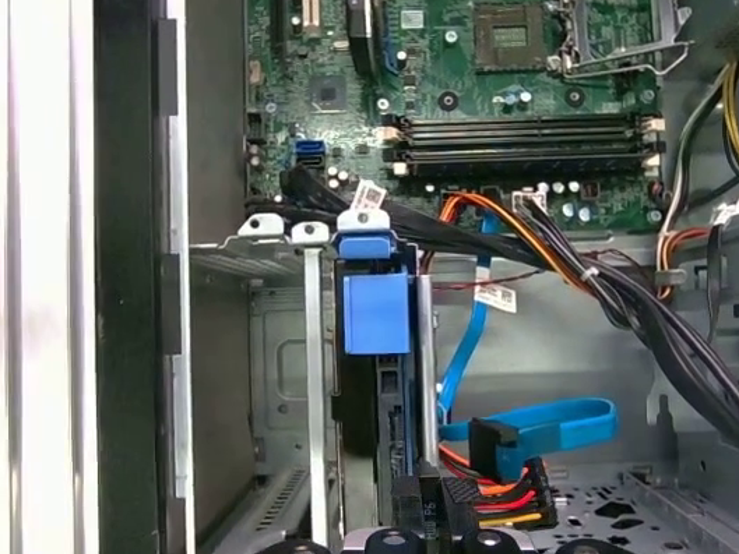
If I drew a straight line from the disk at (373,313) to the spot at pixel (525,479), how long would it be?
7.6cm.

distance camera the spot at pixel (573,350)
33.5cm.

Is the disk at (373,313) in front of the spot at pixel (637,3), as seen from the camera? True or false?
True.

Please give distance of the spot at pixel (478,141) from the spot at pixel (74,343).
27.9cm.

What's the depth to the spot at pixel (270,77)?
33.8cm.

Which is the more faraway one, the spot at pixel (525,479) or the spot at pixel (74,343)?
The spot at pixel (74,343).

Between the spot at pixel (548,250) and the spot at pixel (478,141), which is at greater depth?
The spot at pixel (478,141).

